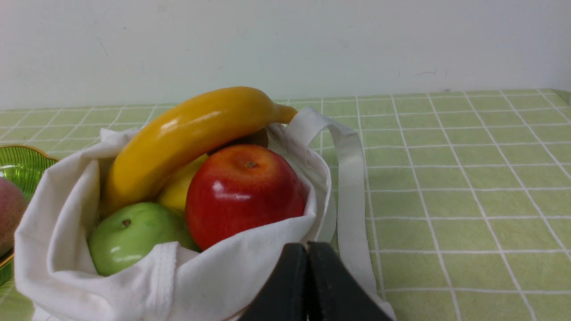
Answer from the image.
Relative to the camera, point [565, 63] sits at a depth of 530 millimeters.
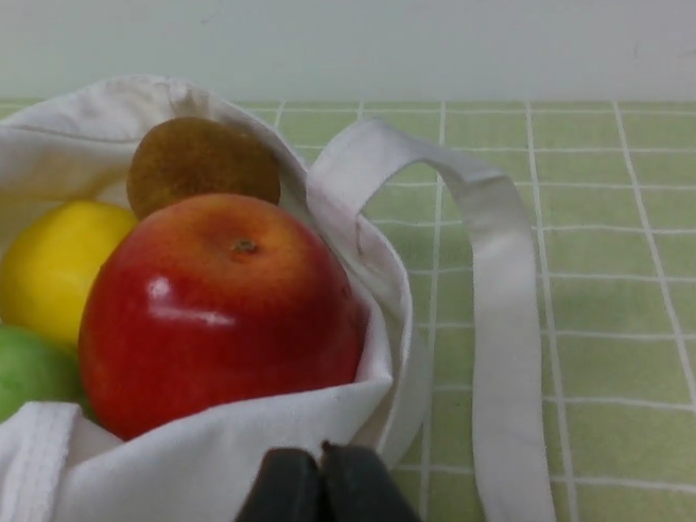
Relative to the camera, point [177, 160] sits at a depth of 321 millimeters.
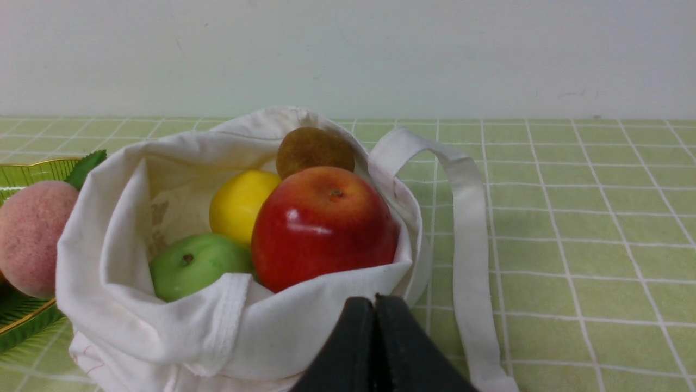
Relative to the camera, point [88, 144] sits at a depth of 549 millimeters.
